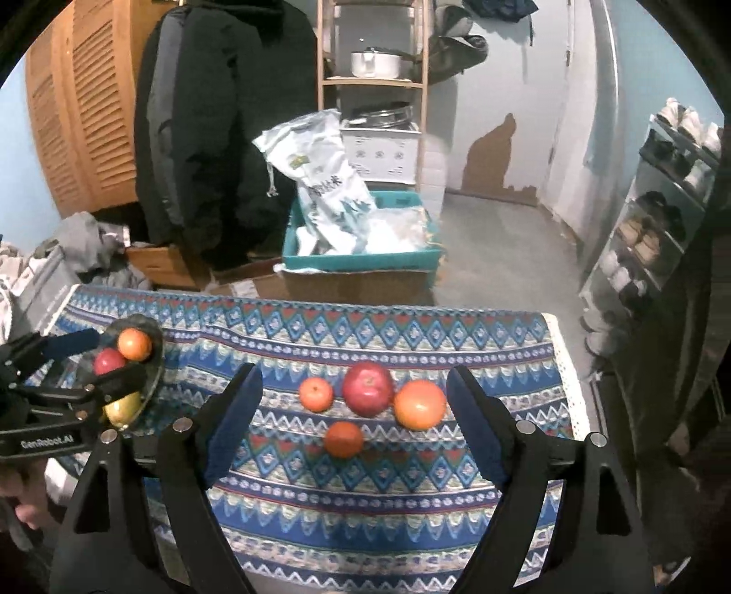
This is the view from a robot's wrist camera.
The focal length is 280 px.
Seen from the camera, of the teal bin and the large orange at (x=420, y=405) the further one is the teal bin.
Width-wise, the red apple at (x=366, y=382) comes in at 6 cm.
